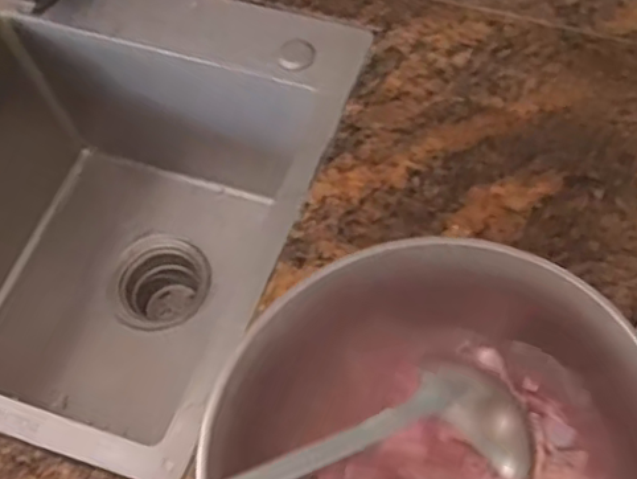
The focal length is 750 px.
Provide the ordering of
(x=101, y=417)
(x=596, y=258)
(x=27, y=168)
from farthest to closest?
1. (x=27, y=168)
2. (x=101, y=417)
3. (x=596, y=258)

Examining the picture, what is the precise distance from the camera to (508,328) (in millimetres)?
499

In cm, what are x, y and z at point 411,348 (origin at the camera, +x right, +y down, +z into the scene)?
(6.6, 7.7, 51.5)

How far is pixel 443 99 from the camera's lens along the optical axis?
0.645 metres

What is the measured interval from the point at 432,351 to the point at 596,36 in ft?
1.101

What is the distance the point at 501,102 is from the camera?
0.636 metres

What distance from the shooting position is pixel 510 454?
0.381m

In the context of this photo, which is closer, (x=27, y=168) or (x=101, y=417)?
(x=101, y=417)

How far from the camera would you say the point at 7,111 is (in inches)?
31.07

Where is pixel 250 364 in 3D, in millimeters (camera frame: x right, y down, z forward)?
(-38, 72, 425)

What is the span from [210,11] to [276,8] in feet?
0.226

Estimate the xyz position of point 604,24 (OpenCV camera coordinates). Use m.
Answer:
(0.248, -0.184, 0.645)

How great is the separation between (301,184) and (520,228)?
0.588ft

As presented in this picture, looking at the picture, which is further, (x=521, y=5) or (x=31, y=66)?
(x=31, y=66)

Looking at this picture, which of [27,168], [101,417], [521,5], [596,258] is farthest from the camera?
[27,168]

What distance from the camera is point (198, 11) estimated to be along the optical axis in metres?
0.761

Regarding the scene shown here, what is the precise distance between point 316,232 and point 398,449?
0.199 metres

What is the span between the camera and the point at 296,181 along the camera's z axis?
62.1 centimetres

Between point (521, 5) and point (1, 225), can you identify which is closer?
point (521, 5)

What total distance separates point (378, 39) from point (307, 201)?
0.183m

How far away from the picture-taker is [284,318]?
0.429 metres

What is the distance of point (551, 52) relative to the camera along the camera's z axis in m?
0.660

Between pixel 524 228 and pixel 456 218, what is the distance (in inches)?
2.08
